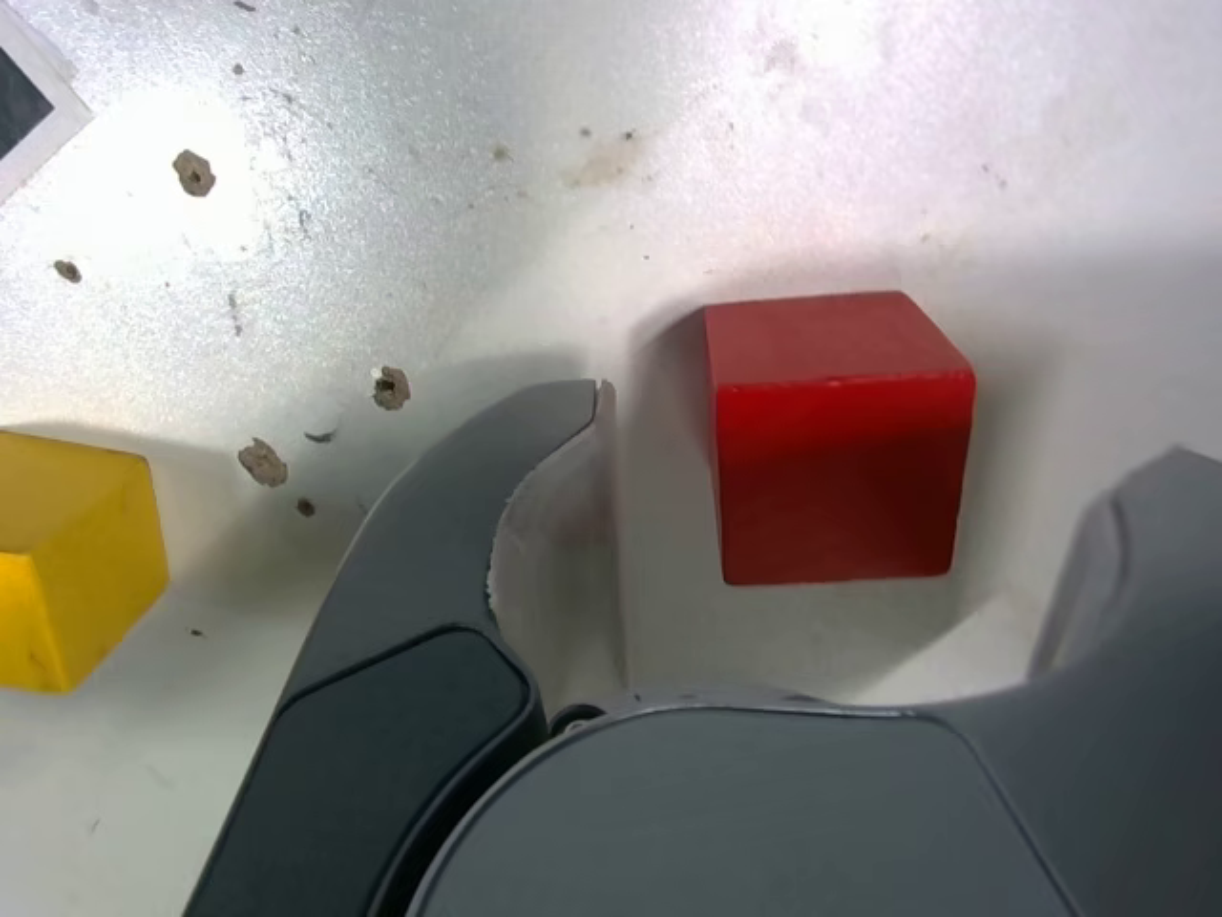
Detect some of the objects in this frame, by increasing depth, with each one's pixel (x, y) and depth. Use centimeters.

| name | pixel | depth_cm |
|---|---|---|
| red cube | [842, 423] | 11.5 |
| yellow cube | [83, 558] | 16.0 |

